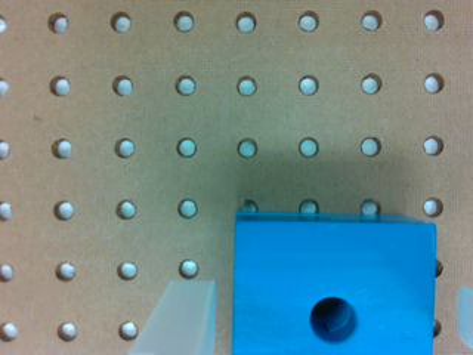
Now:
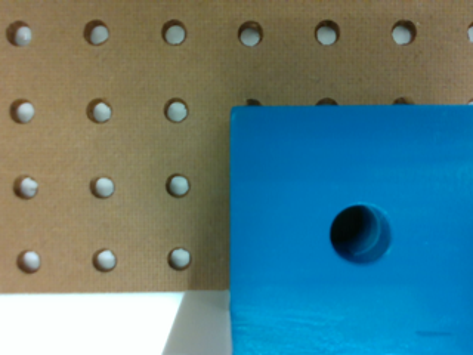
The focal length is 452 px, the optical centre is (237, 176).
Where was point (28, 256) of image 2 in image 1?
[67, 327]
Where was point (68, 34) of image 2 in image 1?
[102, 149]
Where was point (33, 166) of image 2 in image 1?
[72, 254]
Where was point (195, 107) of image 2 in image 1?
[203, 206]
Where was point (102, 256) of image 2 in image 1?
[126, 327]
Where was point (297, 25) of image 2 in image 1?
[285, 141]
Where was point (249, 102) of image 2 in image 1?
[246, 202]
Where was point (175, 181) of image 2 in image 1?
[186, 264]
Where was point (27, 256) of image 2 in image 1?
[66, 327]
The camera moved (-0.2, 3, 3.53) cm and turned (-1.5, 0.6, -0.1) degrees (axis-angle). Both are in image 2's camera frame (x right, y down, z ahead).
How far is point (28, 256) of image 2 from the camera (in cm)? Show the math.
Match in image 1: (67, 327)
Lens distortion: small
Corrected for the turn = (67, 327) rotated by (1.5, -0.6, 0.1) degrees = (63, 314)
Disparity in y = 314 − 256 = 58 px
Pixels from centre = 314 − 176 = 138 px
Depth = (focal length × move down − pixels from centre × move ahead) ÷ disparity = (452 × 3 − 138 × 3.53) ÷ 58 = (1356 − 487.14) ÷ 58 = 868.86 ÷ 58 = 15.0 cm
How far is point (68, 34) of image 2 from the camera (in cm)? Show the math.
Match in image 1: (102, 149)
Lens distortion: small
Corrected for the turn = (102, 149) rotated by (1.5, -0.6, 0.1) degrees = (97, 137)
Disparity in y = 137 − 34 = 103 px
Pixels from centre = 137 − 176 = -39 px
Depth = (focal length × move down − pixels from centre × move ahead) ÷ disparity = (452 × 3 − (-39) × 3.53) ÷ 103 = (1356 − (-137.67)) ÷ 103 = 1493.67 ÷ 103 = 14.5 cm
